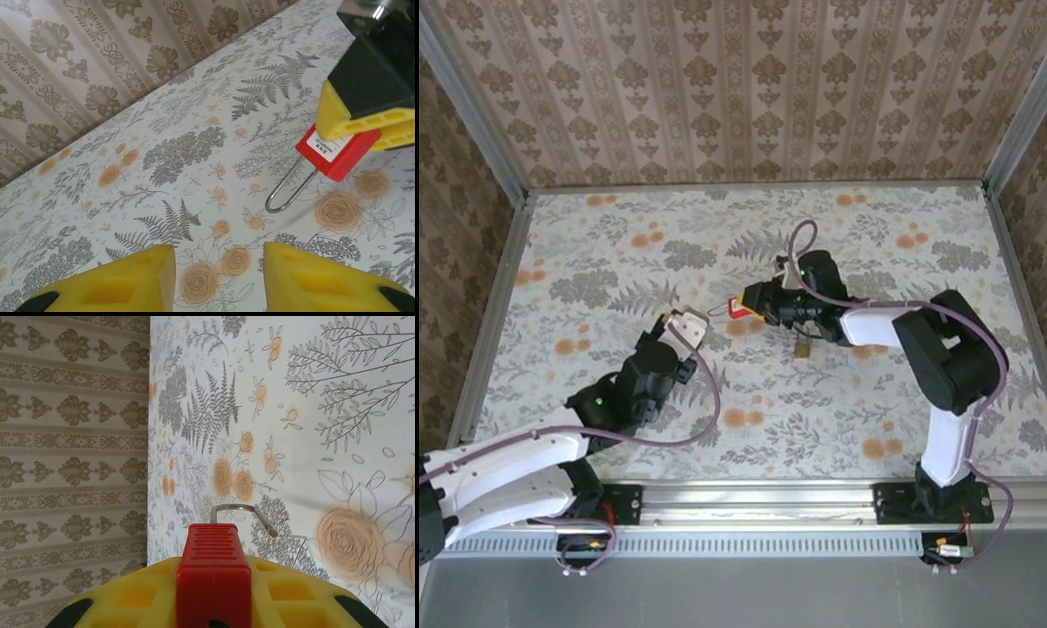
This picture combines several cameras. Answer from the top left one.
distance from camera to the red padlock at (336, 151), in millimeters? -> 202 millimeters
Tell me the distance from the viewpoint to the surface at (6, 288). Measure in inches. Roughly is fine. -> 16 inches
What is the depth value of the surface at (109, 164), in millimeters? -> 476 millimeters
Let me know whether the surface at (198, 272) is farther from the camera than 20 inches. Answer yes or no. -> No
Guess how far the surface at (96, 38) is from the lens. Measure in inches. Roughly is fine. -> 20 inches
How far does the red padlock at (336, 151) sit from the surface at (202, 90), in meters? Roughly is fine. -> 0.33 meters
